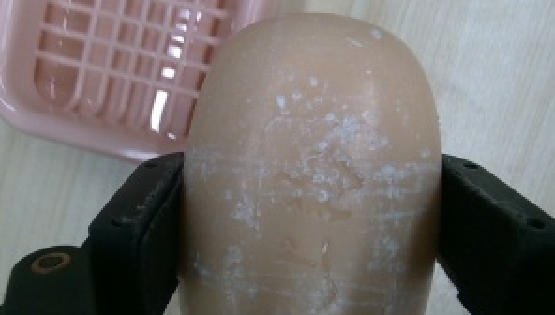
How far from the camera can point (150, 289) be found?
71 millimetres

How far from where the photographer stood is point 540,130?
156 millimetres

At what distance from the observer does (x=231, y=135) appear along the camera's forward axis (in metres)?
0.075

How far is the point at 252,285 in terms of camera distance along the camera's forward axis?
0.075 meters

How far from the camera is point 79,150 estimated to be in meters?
0.163

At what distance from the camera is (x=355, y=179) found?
7.3cm

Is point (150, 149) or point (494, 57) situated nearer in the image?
point (150, 149)

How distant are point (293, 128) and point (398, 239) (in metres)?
0.029

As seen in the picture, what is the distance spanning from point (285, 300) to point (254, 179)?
0.075 feet

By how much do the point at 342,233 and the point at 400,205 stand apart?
0.013 metres

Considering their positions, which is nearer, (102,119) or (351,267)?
(351,267)

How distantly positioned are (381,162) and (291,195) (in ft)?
0.058

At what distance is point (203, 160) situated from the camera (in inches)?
3.08

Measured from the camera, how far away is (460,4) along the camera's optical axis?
0.503ft

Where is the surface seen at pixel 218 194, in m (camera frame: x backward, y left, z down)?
(-0.076, 0.011, 0.007)

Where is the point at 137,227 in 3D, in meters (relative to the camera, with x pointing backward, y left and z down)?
(-0.066, 0.023, 0.012)

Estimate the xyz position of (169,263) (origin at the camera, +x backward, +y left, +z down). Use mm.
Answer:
(-80, 21, 21)

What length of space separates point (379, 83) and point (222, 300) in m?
0.050

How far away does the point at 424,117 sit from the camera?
0.081m

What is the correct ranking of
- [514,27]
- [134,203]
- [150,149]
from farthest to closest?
1. [514,27]
2. [150,149]
3. [134,203]

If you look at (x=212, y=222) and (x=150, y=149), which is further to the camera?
(x=150, y=149)

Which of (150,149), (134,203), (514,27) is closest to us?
(134,203)

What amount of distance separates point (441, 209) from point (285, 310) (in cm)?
4.0
